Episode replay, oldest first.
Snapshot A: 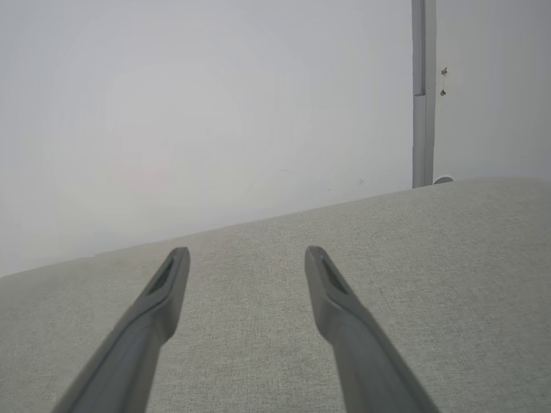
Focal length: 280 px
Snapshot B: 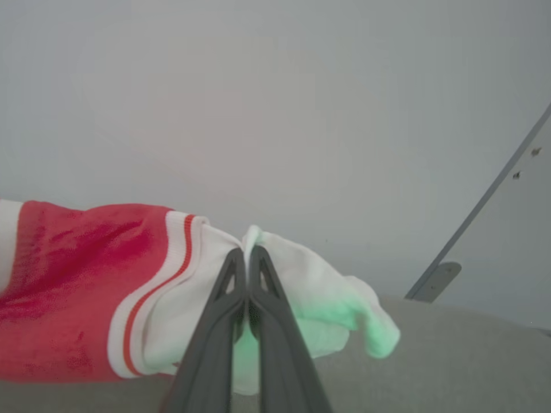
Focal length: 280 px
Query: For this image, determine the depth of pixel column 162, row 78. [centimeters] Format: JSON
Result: {"answer_cm": 28.8}
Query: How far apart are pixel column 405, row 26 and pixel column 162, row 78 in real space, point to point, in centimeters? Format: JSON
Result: {"answer_cm": 24.3}
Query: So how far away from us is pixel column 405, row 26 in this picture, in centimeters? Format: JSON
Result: {"answer_cm": 27.3}
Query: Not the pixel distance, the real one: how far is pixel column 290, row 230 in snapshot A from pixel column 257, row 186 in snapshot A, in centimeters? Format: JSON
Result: {"answer_cm": 21.2}
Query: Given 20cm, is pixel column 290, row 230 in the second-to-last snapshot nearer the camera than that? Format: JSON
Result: {"answer": false}
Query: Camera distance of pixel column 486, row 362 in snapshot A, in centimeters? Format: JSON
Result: {"answer_cm": 20.9}
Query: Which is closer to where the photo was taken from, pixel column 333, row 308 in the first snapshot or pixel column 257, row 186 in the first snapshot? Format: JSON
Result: {"answer": "pixel column 333, row 308 in the first snapshot"}
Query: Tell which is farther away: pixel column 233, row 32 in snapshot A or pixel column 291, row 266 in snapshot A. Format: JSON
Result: {"answer": "pixel column 233, row 32 in snapshot A"}
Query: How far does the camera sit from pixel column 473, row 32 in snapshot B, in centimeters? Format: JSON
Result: {"answer_cm": 27.8}
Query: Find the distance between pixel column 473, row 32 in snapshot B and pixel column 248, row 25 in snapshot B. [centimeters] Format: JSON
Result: {"answer_cm": 21.1}
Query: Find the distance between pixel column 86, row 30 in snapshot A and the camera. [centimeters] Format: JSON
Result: {"answer_cm": 43.4}
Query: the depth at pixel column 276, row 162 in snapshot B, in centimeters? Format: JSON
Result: {"answer_cm": 35.4}
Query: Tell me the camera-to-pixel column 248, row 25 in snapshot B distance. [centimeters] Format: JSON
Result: {"answer_cm": 26.5}
